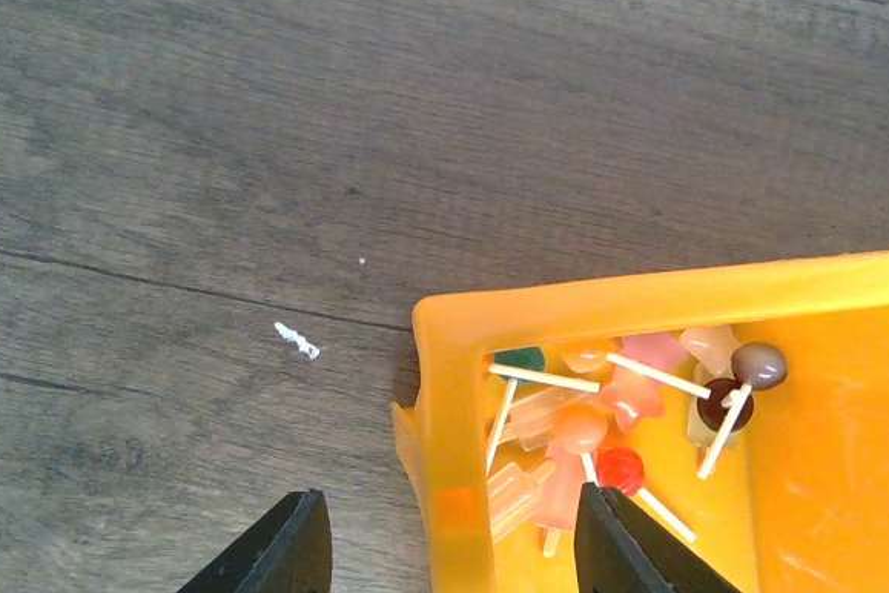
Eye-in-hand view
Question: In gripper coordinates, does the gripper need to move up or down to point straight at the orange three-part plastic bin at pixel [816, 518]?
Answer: down

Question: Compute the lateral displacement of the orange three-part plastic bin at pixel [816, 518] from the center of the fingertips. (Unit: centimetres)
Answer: right: 10.1 cm

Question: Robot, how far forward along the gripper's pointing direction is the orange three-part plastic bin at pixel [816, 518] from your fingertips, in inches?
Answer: 2.1 in

